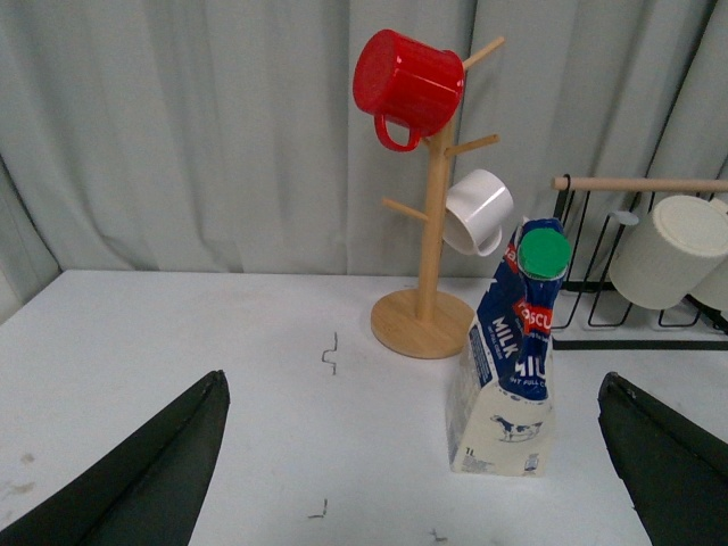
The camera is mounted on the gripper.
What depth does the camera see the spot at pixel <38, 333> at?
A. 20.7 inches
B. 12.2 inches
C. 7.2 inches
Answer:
A
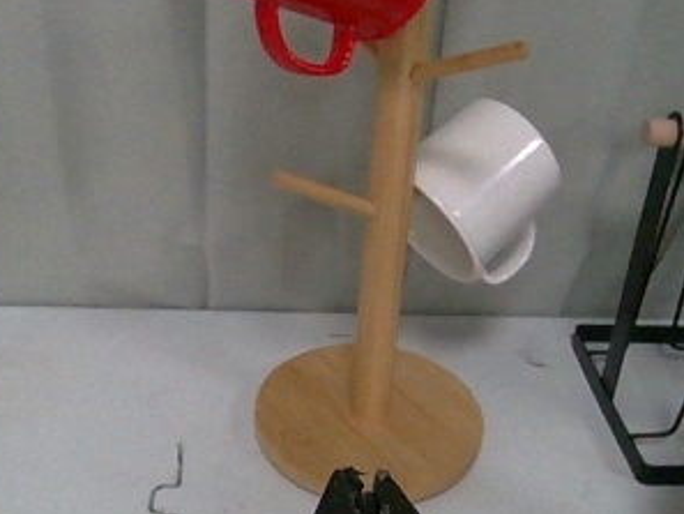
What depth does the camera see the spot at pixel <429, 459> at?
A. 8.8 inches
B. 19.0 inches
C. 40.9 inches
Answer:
B
